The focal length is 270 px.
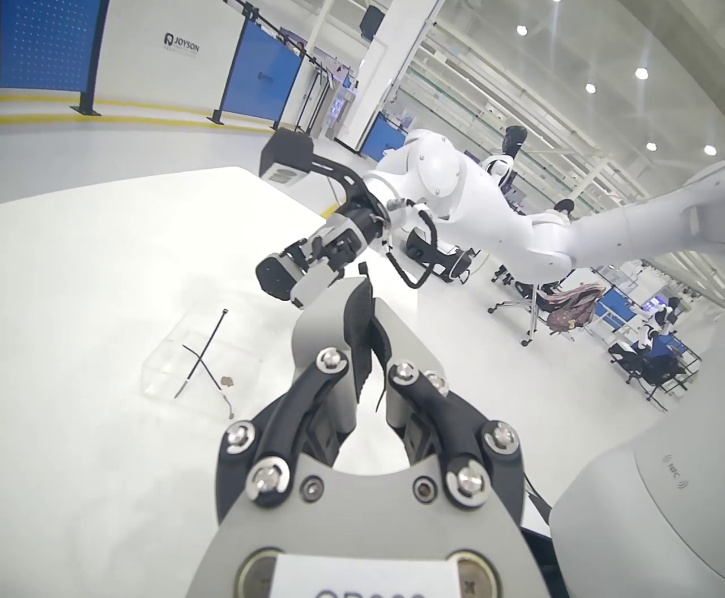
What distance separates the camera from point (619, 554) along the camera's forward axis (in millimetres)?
259

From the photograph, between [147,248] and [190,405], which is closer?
[190,405]

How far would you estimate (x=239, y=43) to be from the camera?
247.9cm

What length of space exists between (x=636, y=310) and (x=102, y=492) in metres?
5.499

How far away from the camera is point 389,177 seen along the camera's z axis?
0.303m

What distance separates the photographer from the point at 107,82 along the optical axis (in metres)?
1.707

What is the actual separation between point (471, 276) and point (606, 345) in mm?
2563

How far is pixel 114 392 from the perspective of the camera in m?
0.217

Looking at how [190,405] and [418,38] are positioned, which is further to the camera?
[418,38]

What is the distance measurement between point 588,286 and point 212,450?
117.93 inches

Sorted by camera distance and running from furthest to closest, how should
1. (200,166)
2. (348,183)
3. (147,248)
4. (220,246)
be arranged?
(200,166) → (220,246) → (147,248) → (348,183)

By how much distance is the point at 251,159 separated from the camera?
2.647 m

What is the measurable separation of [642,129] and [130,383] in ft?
20.005

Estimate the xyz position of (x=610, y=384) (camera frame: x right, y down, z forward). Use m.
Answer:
(2.798, 0.992, 2.989)

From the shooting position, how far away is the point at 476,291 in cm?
312.3

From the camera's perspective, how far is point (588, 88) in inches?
144.34

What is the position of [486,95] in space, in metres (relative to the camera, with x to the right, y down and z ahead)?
(1.988, -3.453, 4.415)

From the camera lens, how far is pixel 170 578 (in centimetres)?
15.6

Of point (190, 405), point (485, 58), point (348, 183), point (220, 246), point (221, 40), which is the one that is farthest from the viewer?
point (485, 58)

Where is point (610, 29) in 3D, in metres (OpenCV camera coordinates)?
(3.093, -3.453, 2.922)

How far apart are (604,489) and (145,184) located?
2.699ft

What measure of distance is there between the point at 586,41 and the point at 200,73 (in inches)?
187.78

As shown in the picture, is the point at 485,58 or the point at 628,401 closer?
the point at 628,401
